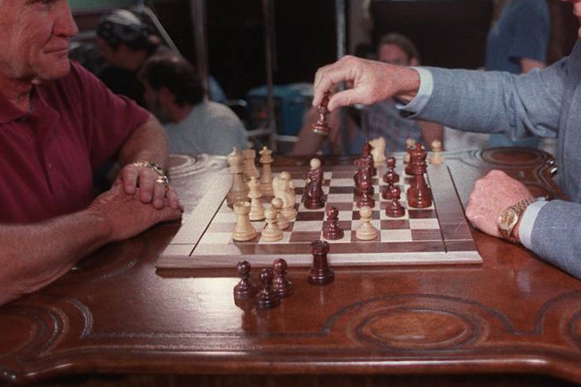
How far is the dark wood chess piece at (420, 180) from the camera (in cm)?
179.9
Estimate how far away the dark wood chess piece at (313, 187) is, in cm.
184.6
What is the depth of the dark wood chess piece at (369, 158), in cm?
202.4
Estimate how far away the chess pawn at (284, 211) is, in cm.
169.8
